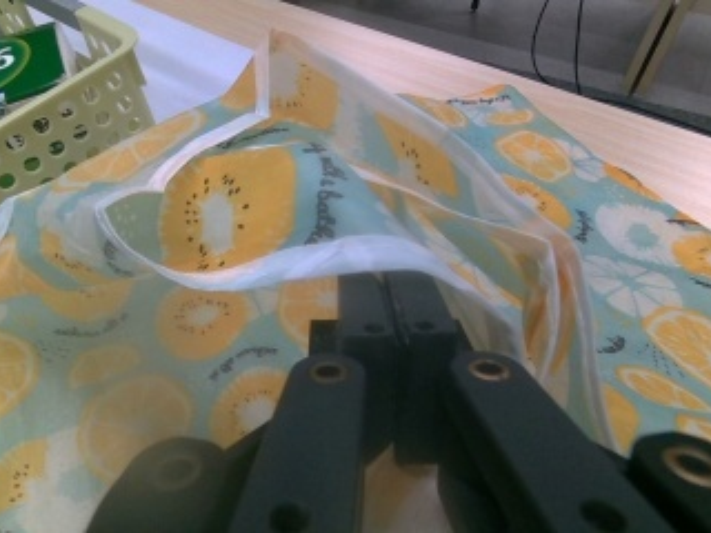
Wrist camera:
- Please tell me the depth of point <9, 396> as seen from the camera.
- I'd say 14.3 cm.
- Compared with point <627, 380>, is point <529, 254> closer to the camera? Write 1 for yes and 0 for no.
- 1
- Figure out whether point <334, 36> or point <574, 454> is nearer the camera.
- Going with point <574, 454>.
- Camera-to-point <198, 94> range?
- That's 35.4 cm.
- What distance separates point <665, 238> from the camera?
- It's roughly 24.9 cm from the lens.
